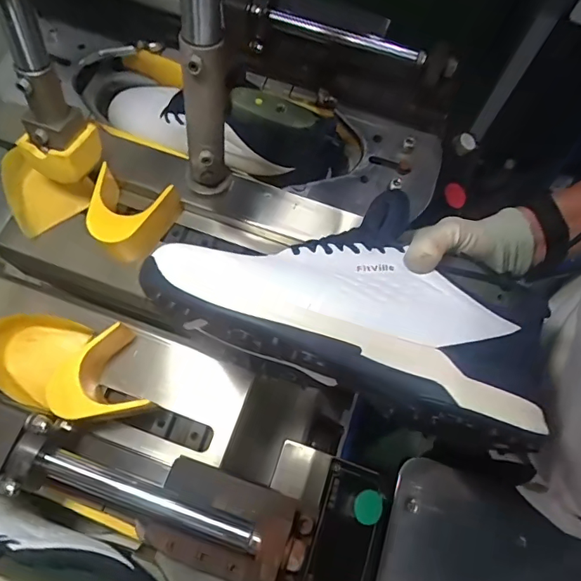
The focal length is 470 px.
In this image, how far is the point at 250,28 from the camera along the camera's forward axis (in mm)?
577

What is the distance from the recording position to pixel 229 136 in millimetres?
584

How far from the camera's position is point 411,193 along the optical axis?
0.579 metres

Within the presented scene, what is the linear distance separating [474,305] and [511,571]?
544 millimetres

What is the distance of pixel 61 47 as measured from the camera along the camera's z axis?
63.0cm

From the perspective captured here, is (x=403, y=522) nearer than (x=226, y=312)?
No

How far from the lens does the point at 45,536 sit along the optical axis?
1.498 ft

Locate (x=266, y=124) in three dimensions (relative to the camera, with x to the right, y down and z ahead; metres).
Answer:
(-0.029, -0.198, 0.559)

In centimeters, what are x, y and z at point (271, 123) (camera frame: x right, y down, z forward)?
(-2.2, -19.9, 55.8)

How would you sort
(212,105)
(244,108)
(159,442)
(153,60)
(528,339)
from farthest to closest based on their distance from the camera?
(153,60) > (244,108) > (159,442) > (212,105) > (528,339)

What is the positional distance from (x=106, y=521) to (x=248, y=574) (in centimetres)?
16.4

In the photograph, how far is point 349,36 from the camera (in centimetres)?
56.6

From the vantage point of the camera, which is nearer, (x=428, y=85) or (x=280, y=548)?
(x=280, y=548)

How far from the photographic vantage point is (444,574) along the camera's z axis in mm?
682

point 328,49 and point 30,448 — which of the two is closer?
point 30,448

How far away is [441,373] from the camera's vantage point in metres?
0.327

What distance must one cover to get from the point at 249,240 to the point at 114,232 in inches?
6.10

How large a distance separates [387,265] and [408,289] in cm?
2.7

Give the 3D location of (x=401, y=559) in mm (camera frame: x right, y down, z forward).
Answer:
(160, 389, 680)

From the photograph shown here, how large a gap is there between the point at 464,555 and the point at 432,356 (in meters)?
0.520

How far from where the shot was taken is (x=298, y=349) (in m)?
0.315

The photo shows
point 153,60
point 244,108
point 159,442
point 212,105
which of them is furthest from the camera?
point 153,60

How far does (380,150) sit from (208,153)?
0.267 meters
